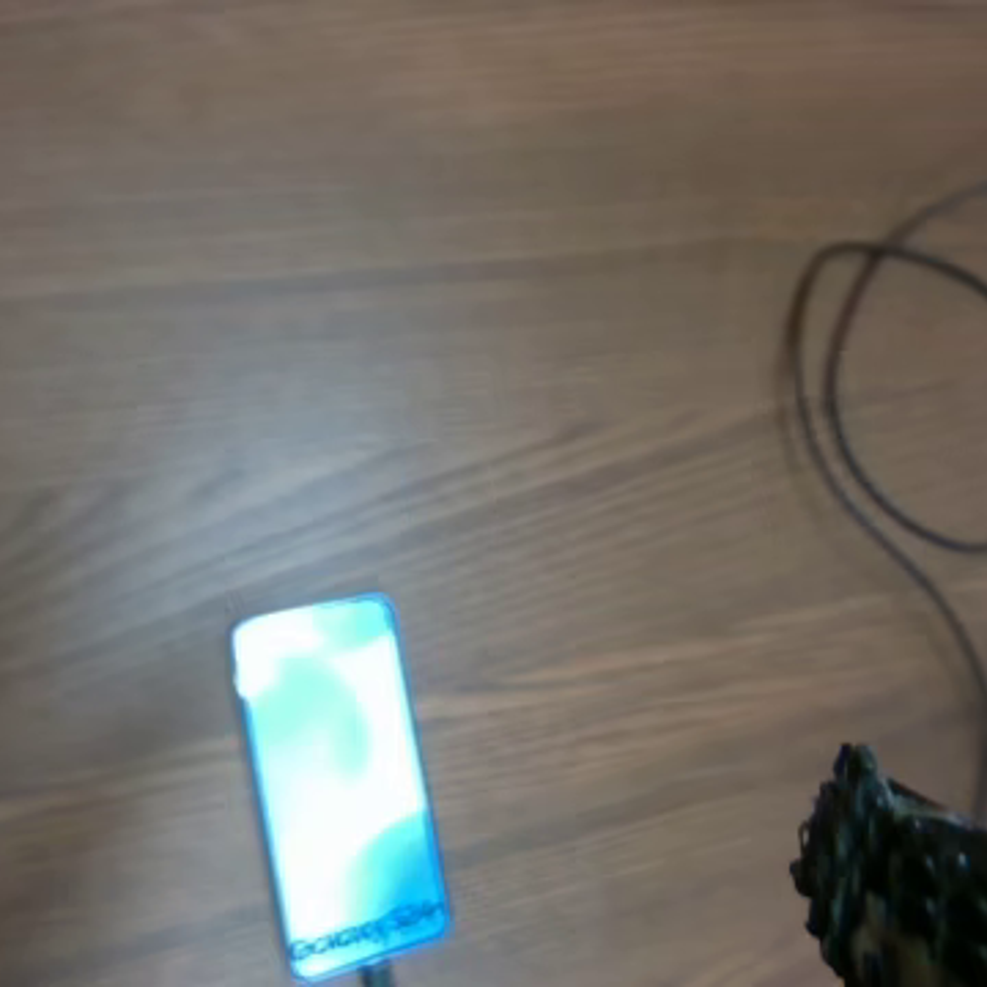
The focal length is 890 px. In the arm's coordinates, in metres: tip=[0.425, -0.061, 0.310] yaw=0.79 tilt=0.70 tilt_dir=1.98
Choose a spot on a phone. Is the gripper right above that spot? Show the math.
Phone: at (355, 859)
Where the gripper would land: (182, 695)
Offset right in the picture ≈ 0.078 m
Offset up in the picture ≈ -0.072 m
Picture right, in the arm's axes = (cos(yaw), sin(yaw)) = (cos(0.79), sin(0.79)) = (0.704, 0.710)
Picture up, in the arm's axes = (-sin(yaw), cos(yaw)) = (-0.710, 0.704)
Move = offset right · picture right + offset up · picture up = 0.078 · (0.704, 0.710) + (-0.072) · (-0.710, 0.704) = (0.106, 0.005) m
Target = tip + move = (0.425, -0.061) + (0.106, 0.005) = (0.531, -0.056) m
Length of the move = √(0.106² + 0.005²) = 0.106 m
Lined up (within 0.02 m)? 0.106 ≥ 0.02, so no
